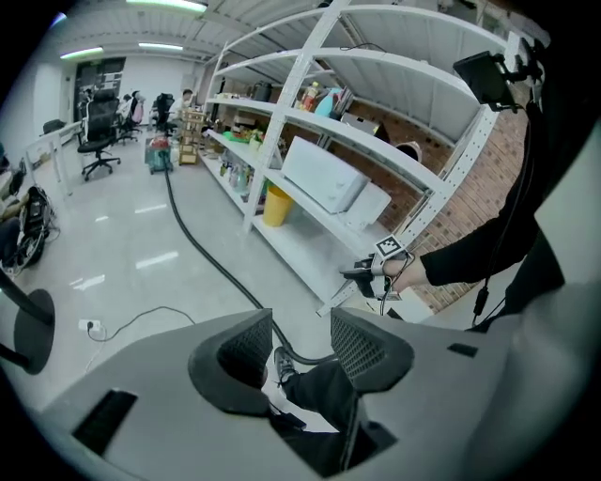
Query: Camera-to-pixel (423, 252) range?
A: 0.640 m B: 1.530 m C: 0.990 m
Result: C
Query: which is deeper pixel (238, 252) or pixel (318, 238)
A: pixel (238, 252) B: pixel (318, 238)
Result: B
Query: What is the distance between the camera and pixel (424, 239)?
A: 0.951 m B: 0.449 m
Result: A
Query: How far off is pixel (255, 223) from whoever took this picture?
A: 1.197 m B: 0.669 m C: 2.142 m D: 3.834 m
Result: A
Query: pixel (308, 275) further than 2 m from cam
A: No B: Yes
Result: A
